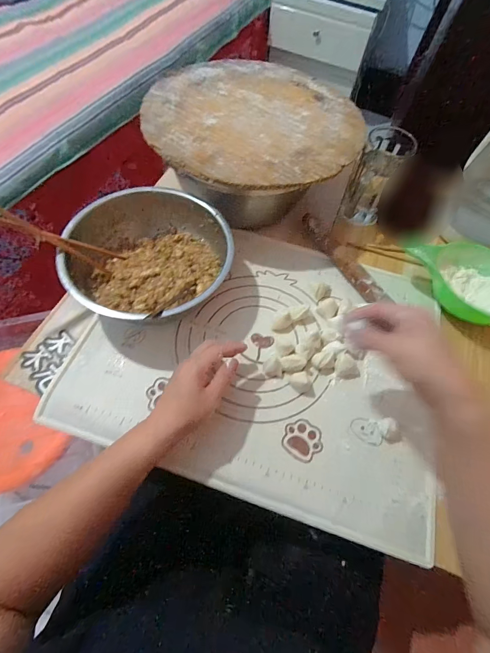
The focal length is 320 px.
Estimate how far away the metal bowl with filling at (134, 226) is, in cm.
47.5
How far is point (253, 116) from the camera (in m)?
0.518
